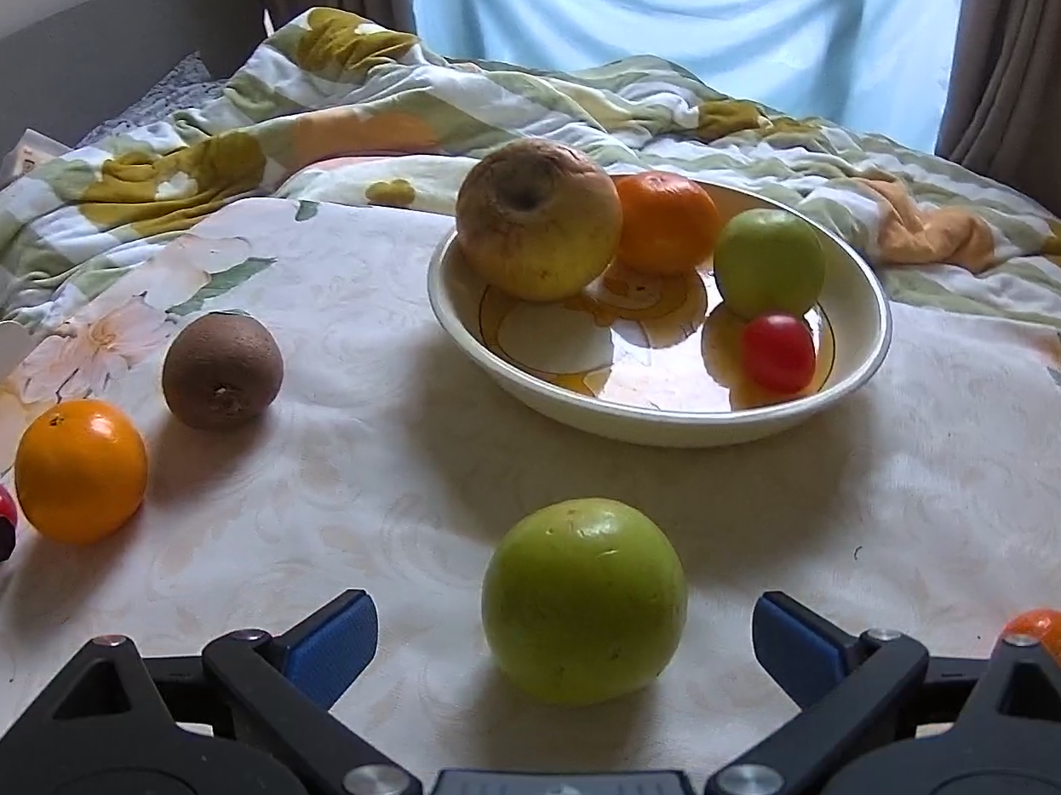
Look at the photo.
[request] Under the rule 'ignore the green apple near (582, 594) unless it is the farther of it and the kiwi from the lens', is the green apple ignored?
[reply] yes
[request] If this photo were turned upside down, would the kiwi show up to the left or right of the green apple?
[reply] right
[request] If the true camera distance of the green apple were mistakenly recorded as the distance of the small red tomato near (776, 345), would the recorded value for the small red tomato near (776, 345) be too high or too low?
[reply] too low
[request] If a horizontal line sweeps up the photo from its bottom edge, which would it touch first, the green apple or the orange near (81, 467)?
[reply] the green apple
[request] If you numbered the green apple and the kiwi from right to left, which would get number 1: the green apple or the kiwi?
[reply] the green apple
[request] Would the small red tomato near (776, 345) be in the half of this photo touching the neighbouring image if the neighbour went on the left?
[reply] no
